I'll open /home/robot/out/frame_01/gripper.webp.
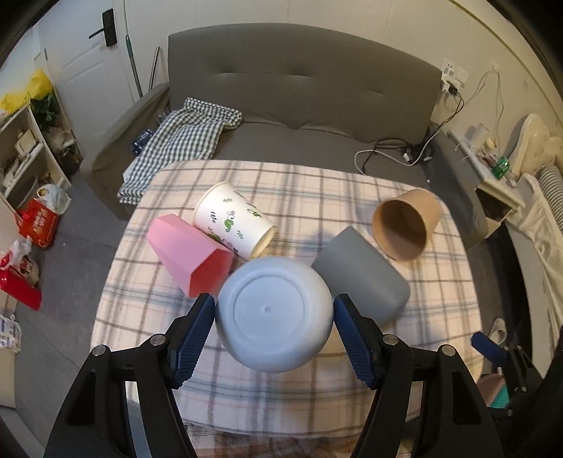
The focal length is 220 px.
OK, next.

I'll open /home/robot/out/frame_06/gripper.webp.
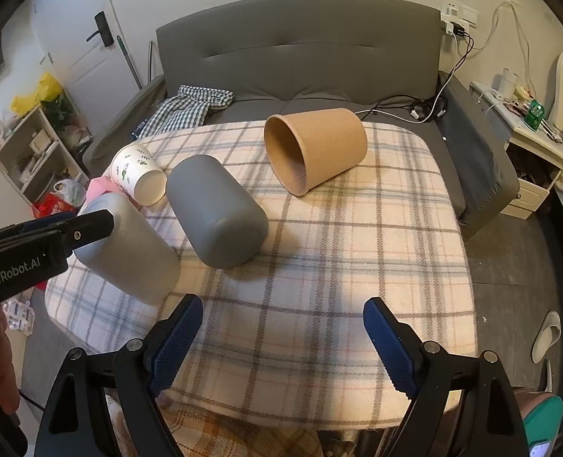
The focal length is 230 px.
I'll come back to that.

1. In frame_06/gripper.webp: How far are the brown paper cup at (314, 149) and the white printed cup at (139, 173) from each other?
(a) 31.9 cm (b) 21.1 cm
b
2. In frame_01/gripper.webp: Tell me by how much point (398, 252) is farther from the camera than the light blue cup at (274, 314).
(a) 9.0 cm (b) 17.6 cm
b
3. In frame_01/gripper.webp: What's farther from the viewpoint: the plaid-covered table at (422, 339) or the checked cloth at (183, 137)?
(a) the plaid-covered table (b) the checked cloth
b
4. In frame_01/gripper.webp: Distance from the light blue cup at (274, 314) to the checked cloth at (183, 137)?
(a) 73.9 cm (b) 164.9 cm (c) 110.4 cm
a
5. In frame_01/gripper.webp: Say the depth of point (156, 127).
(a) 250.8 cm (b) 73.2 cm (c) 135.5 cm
b
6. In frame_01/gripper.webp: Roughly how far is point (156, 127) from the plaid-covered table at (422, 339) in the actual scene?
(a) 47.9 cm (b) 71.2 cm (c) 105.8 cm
c
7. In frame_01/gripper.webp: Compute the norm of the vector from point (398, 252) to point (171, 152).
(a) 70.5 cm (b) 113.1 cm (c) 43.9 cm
a
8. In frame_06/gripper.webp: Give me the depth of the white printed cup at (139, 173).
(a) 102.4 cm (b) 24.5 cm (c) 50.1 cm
b
